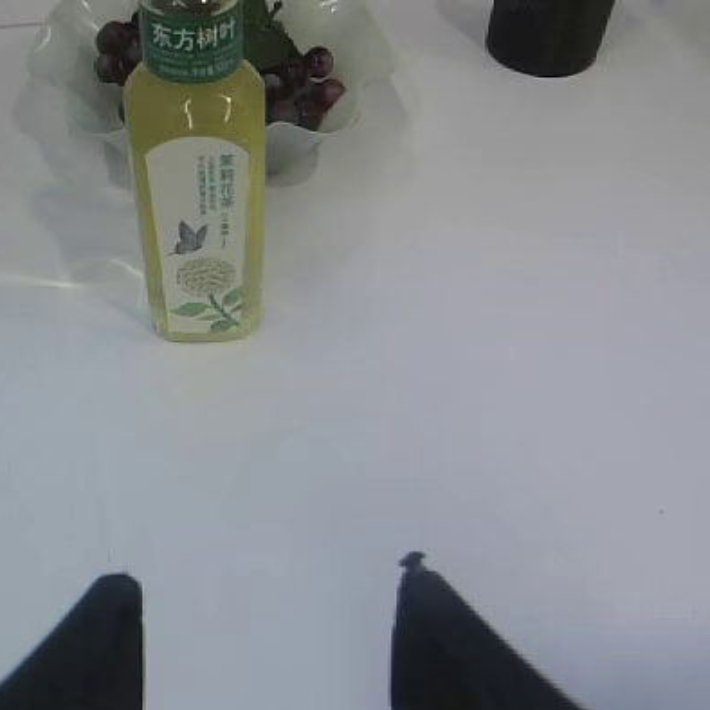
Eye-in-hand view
Please report the distance between the lens and the bottle located at x=197, y=98. Answer in centimeters. Round it.
~36 cm.
which direction should the robot hand go, and how much, to face the bottle located at x=197, y=98 straight on
Answer in centimeters. Round it.
3 cm left, 6 cm up.
